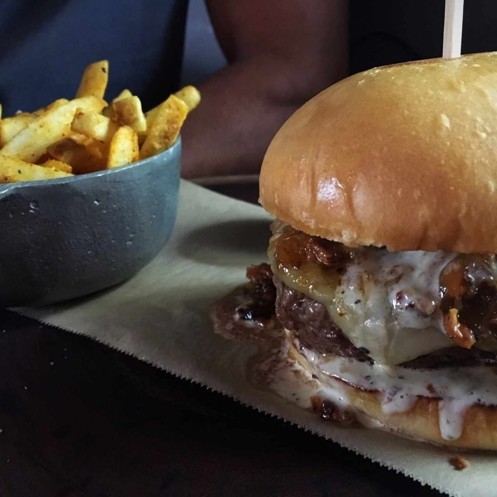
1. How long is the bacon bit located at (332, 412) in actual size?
1.8 cm.
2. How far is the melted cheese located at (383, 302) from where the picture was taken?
31.1 cm, roughly.
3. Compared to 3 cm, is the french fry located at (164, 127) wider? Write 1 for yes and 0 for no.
0
